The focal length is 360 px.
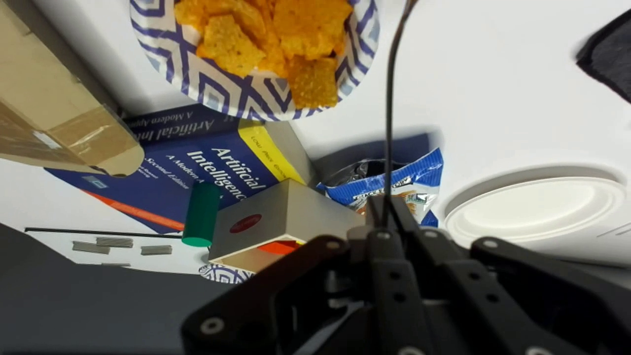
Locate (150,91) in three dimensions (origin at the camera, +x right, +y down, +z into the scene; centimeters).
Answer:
(-14.7, -7.7, 31.7)

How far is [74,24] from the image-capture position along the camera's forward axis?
25.7 centimetres

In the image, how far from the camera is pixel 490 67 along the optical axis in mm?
291

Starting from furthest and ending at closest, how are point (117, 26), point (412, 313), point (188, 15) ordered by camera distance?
point (117, 26), point (188, 15), point (412, 313)

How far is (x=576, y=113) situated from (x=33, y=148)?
47.7 cm

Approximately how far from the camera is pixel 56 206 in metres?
0.538

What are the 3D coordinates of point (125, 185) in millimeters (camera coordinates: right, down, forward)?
(-203, 6, 382)

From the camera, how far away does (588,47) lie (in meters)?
0.272

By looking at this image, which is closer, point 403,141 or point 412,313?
point 412,313

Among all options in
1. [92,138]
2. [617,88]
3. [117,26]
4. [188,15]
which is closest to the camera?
[188,15]

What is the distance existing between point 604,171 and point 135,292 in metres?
1.541

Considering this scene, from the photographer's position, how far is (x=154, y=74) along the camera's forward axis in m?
0.299

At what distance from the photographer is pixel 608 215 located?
1.801ft

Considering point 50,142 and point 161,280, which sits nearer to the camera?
point 50,142

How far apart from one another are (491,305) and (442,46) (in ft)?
0.766

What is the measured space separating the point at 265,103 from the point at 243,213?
158 mm

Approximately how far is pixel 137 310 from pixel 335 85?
4.856 ft

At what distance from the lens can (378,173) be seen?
0.364 meters

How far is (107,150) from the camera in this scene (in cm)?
29.8

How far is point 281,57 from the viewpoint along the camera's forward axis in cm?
25.0

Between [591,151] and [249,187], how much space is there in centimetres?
37.6

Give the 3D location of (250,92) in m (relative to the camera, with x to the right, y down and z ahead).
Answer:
(-0.052, -0.065, 0.274)
